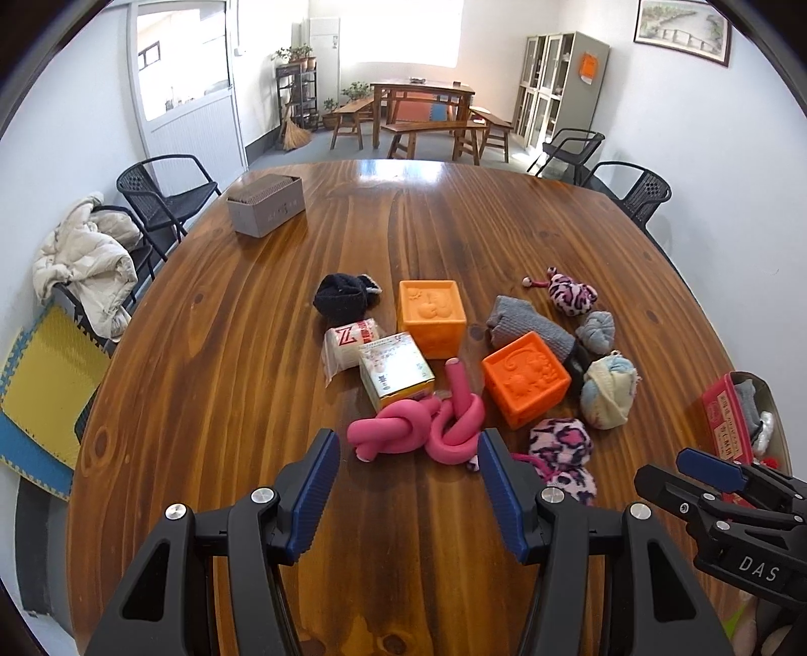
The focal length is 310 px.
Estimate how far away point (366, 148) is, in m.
2.651
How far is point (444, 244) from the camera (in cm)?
41.0
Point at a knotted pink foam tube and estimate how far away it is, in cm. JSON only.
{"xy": [419, 429], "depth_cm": 21.1}
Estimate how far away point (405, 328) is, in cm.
25.6
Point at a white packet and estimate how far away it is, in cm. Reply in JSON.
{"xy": [351, 343], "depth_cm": 25.6}
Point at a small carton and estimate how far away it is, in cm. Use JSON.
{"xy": [396, 371], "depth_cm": 23.1}
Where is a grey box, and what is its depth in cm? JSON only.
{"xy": [265, 205], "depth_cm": 37.6}
